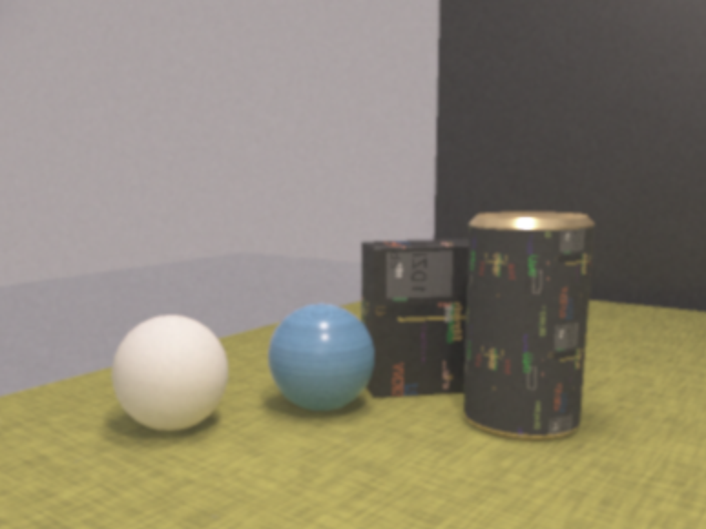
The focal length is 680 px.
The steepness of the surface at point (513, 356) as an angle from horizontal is 90 deg.
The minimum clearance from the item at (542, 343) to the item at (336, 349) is 0.055 m.
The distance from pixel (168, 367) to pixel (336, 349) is 0.097 m.
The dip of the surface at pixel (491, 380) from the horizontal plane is 90 deg.
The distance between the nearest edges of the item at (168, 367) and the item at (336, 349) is 0.027 m.
